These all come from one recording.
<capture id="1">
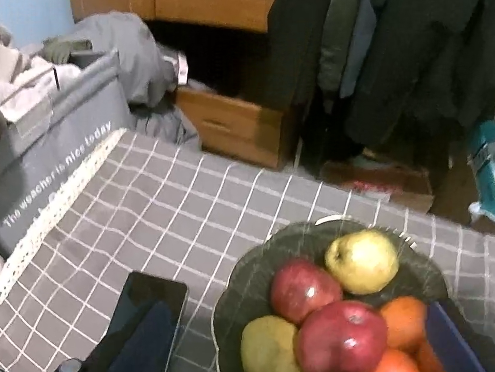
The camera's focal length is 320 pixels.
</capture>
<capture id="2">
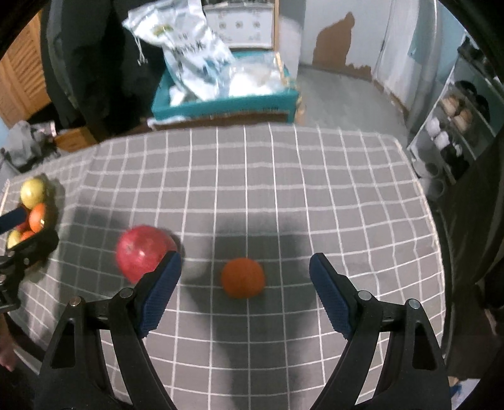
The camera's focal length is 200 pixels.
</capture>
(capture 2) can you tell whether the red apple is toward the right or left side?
Left
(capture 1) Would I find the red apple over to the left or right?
Right
